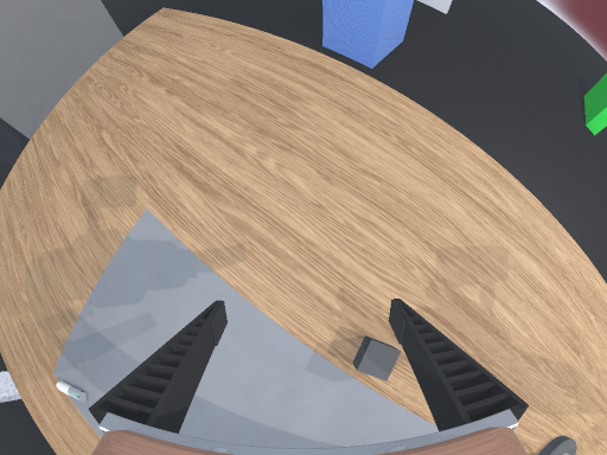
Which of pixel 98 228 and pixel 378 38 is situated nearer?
pixel 98 228

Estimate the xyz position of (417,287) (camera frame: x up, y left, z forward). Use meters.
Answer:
(-0.055, -0.106, 0.228)

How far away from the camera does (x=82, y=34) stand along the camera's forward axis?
485 mm

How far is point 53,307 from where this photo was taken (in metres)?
0.24

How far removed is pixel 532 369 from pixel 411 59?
54.44 inches

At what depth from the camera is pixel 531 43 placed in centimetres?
119.7

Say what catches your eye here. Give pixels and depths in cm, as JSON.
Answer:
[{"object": "cube", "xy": [376, 358], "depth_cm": 18.9}, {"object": "battery", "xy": [71, 391], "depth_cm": 19.4}]

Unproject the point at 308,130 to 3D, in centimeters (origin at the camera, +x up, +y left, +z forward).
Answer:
(10.5, -0.6, 27.7)

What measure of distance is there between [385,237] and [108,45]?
3.443ft

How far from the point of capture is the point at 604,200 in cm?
84.3

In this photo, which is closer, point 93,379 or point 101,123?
point 93,379

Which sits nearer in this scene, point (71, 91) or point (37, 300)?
point (37, 300)

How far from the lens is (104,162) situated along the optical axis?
0.29 metres

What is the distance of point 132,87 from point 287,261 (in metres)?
0.37

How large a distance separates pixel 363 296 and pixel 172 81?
1.237 feet

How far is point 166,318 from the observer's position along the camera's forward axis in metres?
0.23

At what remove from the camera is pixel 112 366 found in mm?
216

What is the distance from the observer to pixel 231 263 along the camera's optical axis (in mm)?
243
